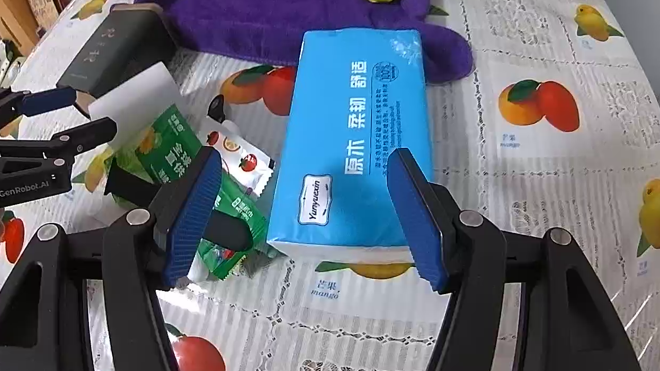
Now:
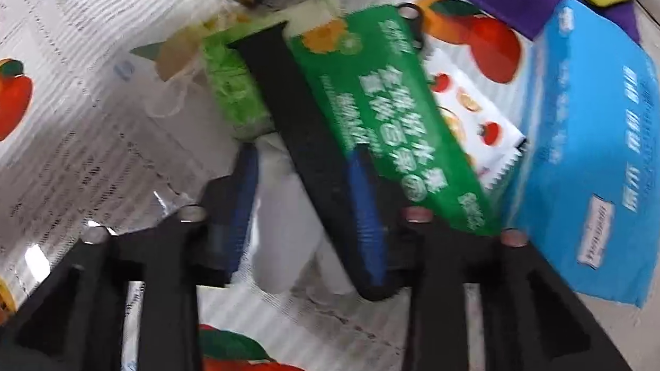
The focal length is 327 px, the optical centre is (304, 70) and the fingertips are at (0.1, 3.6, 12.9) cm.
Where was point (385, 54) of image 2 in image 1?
[172, 137]
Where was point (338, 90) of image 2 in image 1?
[157, 169]
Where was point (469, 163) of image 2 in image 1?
[237, 187]
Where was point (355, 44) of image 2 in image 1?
[159, 139]
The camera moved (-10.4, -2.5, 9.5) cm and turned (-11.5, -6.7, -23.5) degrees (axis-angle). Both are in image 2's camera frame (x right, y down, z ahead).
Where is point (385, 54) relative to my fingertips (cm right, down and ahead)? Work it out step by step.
Same point in image 1: (172, 137)
Lens distortion: too large to triangulate
Depth by eye ≈ 13.4 cm
Right of the camera = (x − centre x) × depth ÷ focal length = (385 − 304) × 13.4 ÷ 327 = 3.3 cm
Down from the camera = (y − centre y) × depth ÷ focal length = (54 − 70) × 13.4 ÷ 327 = -0.7 cm
Offset = (right, down, depth) − fingertips = (3.3, -0.7, 13.4) − (0.1, 3.6, 12.9) = (3.2, -4.3, 0.5) cm
Between the fingers? no
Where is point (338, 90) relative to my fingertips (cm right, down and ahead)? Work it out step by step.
Same point in image 1: (157, 169)
Lens distortion: too large to triangulate
Depth by eye ≈ 13.4 cm
Right of the camera = (x − centre x) × depth ÷ focal length = (338 − 304) × 13.4 ÷ 327 = 1.4 cm
Down from the camera = (y − centre y) × depth ÷ focal length = (90 − 70) × 13.4 ÷ 327 = 0.8 cm
Offset = (right, down, depth) − fingertips = (1.4, 0.8, 13.4) − (0.1, 3.6, 12.9) = (1.3, -2.8, 0.5) cm
Between the fingers? no
